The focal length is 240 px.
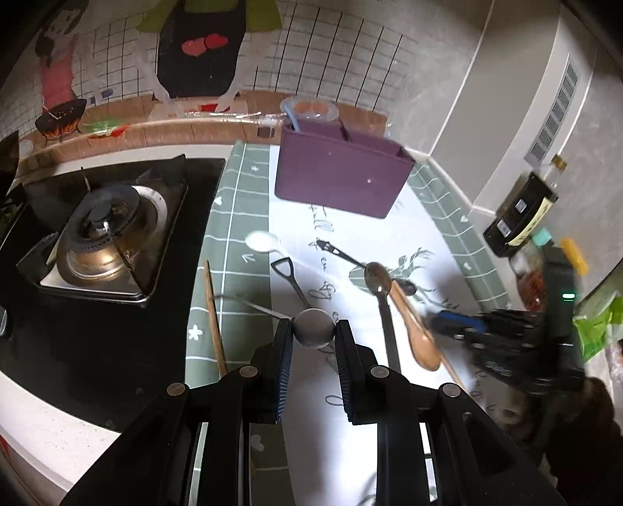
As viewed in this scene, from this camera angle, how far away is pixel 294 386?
0.620 feet

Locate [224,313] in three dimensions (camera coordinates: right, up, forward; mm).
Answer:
(-84, -48, 212)

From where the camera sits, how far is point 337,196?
336mm

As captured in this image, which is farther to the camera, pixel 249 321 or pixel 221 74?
pixel 221 74

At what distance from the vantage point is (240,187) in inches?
13.11

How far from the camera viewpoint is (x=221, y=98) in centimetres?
35.4

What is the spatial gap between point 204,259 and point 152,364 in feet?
0.411

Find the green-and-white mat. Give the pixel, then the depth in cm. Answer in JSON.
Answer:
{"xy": [436, 234], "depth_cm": 38.7}

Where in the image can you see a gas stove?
[105, 230]

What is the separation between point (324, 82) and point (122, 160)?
0.430m

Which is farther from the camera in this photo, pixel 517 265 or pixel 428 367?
pixel 517 265

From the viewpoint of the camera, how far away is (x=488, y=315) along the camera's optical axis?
0.205 metres

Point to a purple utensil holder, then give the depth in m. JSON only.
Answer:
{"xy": [343, 175], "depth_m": 0.309}

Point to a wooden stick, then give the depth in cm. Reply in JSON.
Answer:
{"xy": [212, 311], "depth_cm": 20.9}

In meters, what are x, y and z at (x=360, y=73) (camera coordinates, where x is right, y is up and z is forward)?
(0.092, 0.365, 0.347)

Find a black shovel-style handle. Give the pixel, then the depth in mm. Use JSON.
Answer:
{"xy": [286, 273], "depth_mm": 263}

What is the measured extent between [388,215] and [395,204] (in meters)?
0.047

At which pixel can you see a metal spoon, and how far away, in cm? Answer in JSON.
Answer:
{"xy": [314, 327], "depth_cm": 12.4}

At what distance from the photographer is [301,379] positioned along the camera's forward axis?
0.194 m

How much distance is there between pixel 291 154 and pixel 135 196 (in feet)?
0.692

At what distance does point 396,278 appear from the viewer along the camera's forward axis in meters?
0.295

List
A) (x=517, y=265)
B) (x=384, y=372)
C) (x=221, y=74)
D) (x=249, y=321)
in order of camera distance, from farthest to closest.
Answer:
1. (x=517, y=265)
2. (x=221, y=74)
3. (x=249, y=321)
4. (x=384, y=372)

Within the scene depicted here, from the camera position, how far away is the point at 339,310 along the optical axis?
24.8 centimetres
